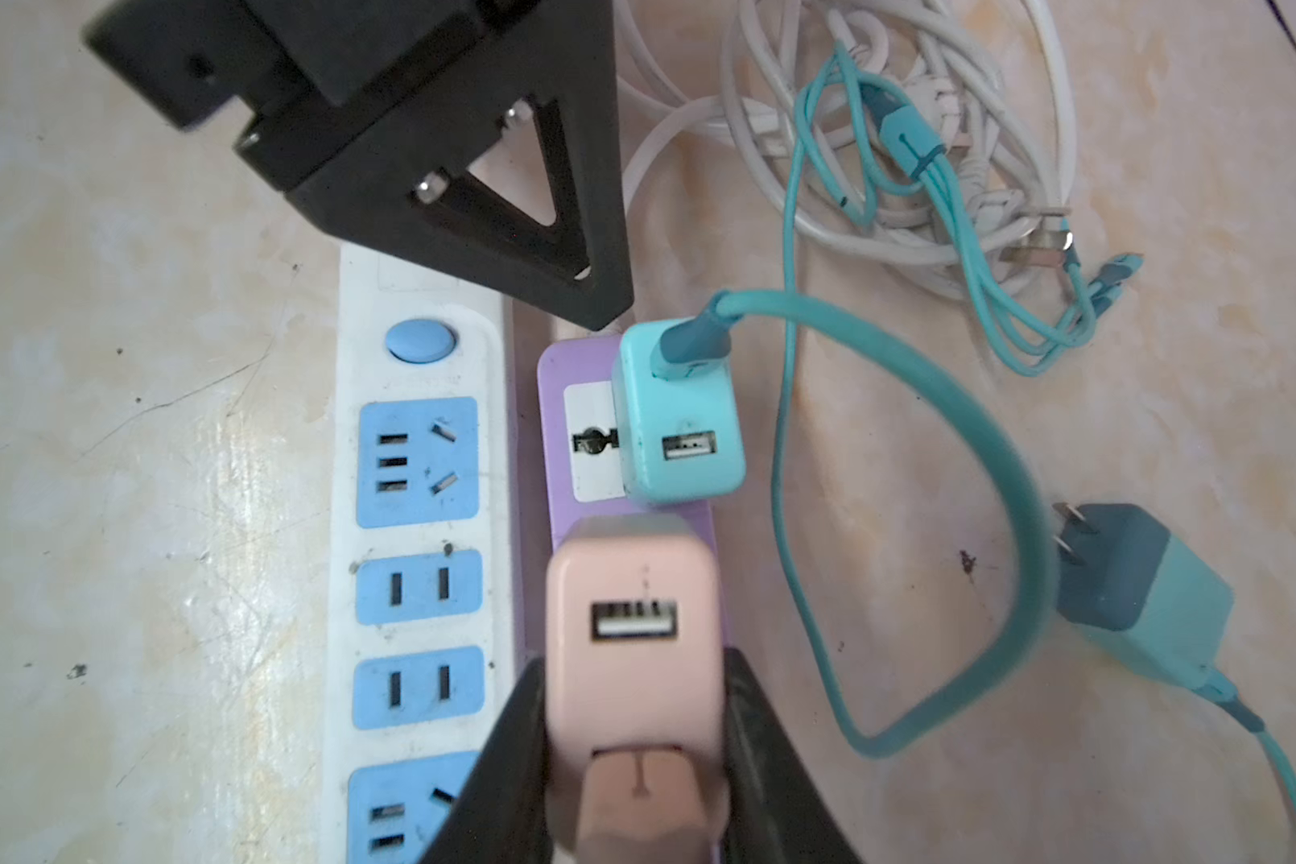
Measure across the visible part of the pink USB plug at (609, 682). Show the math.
Actual size ≈ 2.5 cm
Endpoints: (546, 685), (723, 678)
Apparent size = √((723 - 546)² + (685 - 678)²) = 177 px
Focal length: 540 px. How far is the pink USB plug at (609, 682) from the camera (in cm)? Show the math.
Depth = focal length · actual size / apparent size = 540 · 2.5 / 177 = 7.6 cm
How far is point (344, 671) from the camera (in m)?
0.145
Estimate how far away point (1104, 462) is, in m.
0.224
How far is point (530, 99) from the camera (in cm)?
10.5
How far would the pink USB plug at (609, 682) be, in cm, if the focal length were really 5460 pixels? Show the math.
Depth = focal length · actual size / apparent size = 5460 · 2.5 / 177 = 77.1 cm
